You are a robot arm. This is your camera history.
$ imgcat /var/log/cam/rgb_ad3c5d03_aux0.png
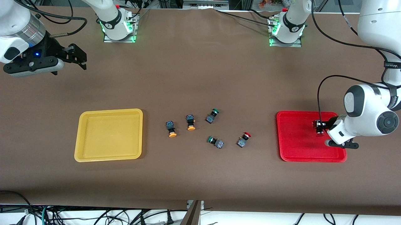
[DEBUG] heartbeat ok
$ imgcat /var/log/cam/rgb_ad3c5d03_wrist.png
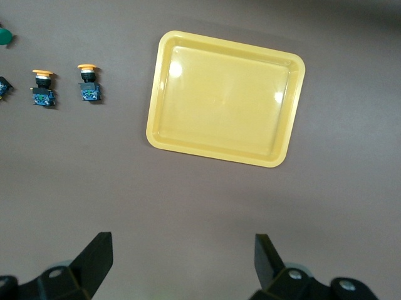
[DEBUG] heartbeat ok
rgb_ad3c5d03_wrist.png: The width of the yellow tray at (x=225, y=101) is 33.4 cm.
